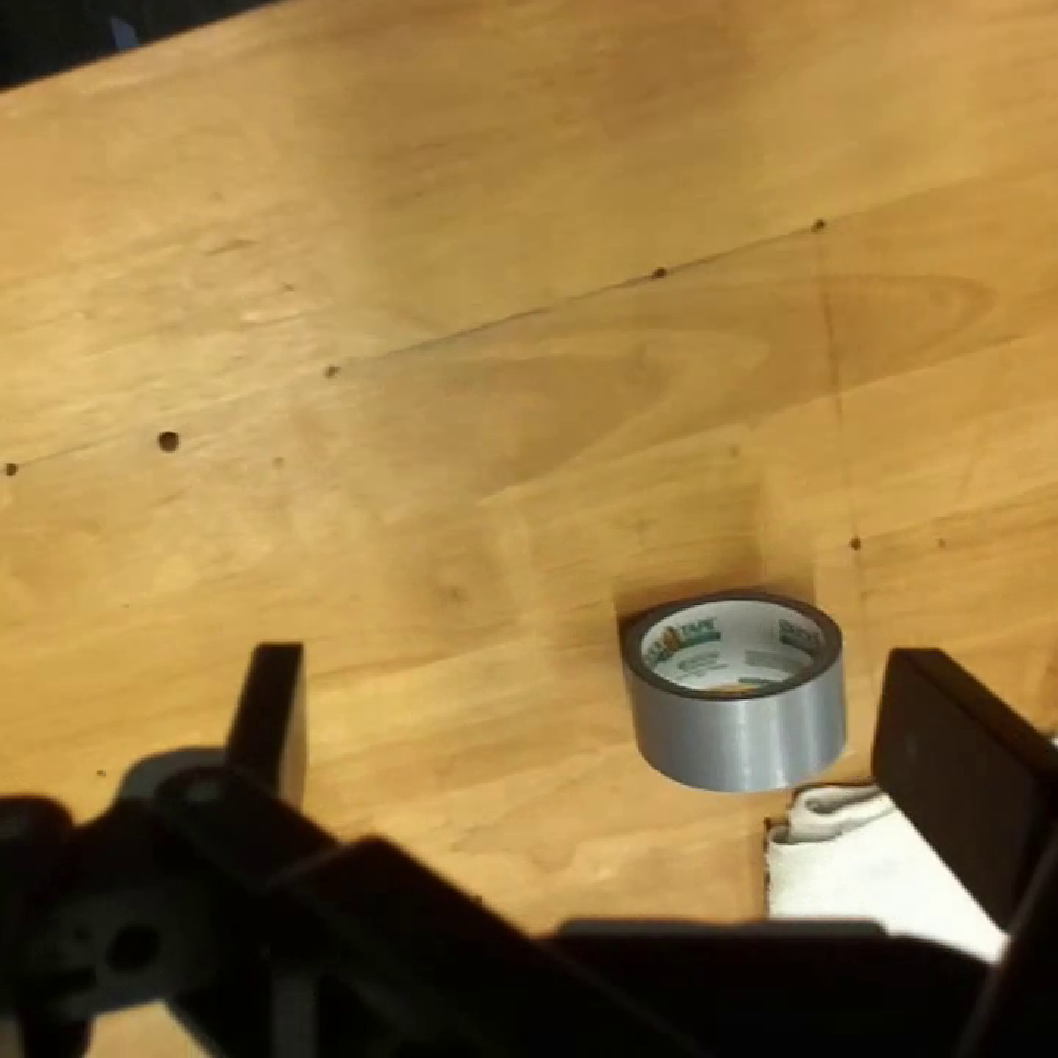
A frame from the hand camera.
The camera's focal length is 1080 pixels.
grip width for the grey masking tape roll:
8.5cm
